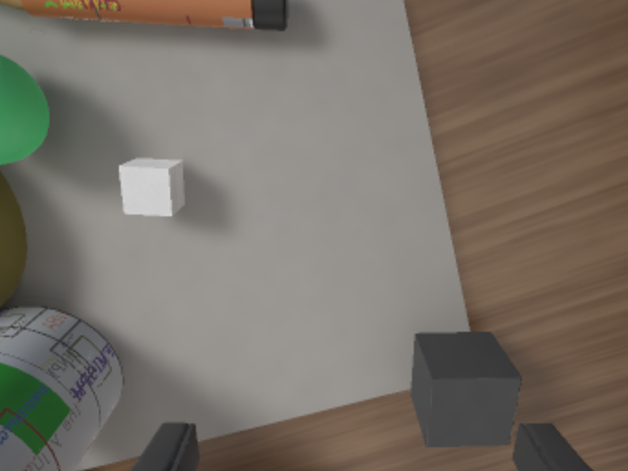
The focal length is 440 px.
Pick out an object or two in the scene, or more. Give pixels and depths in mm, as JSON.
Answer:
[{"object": "cube", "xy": [464, 389], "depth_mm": 182}]

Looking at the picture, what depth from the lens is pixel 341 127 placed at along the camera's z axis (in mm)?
186

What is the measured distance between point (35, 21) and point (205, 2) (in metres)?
0.07

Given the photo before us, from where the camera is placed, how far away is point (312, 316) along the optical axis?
215 millimetres

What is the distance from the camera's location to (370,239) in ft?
0.66

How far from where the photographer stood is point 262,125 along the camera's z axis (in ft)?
0.61

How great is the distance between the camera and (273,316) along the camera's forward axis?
21.5 cm

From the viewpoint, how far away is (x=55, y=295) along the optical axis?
0.698 ft

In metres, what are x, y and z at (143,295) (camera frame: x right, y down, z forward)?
(-0.081, 0.030, 0.212)

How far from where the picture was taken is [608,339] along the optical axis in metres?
0.22

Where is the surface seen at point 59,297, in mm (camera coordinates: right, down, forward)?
(-122, 31, 213)

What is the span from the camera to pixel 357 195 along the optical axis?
0.641ft
